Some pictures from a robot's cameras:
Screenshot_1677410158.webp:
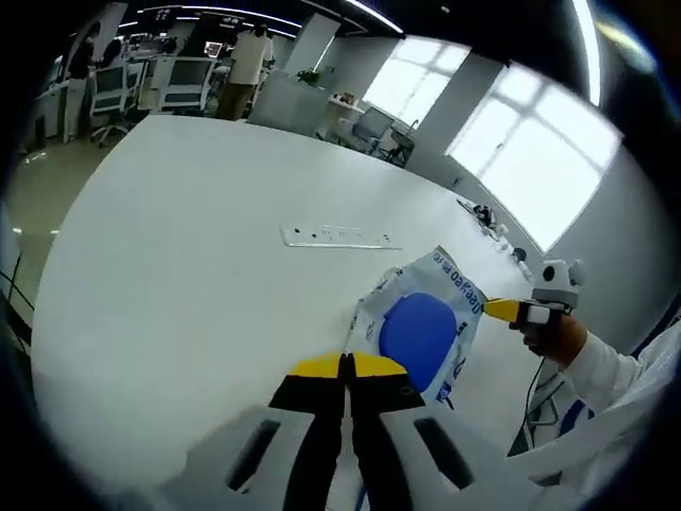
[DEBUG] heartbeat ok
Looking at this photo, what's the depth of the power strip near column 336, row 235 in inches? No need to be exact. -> around 18in
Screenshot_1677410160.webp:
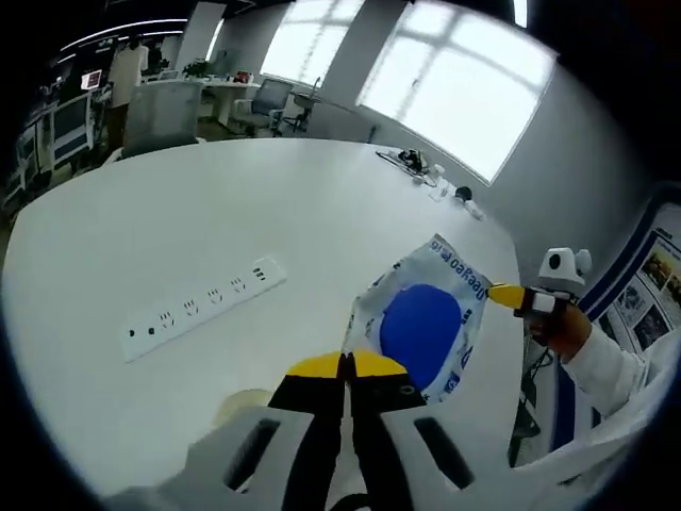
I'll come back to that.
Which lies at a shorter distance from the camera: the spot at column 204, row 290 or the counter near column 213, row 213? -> the spot at column 204, row 290
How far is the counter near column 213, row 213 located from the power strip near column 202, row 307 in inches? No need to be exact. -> around 8in
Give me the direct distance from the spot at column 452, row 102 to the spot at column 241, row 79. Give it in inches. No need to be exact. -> around 109in
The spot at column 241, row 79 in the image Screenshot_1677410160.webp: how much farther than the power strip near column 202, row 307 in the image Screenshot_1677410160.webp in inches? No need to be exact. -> around 76in
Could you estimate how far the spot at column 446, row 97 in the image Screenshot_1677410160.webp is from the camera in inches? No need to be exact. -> around 66in
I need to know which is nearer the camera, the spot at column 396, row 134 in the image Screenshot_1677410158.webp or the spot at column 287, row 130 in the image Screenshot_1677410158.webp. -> the spot at column 287, row 130 in the image Screenshot_1677410158.webp
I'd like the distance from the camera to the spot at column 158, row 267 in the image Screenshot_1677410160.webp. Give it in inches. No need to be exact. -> around 10in
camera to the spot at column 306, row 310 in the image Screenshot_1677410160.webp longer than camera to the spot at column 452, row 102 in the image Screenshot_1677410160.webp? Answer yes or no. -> no
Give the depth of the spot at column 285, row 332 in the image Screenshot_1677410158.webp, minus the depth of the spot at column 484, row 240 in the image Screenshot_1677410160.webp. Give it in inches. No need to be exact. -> -27in
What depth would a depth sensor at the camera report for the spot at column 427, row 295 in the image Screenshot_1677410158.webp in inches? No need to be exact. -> around 9in
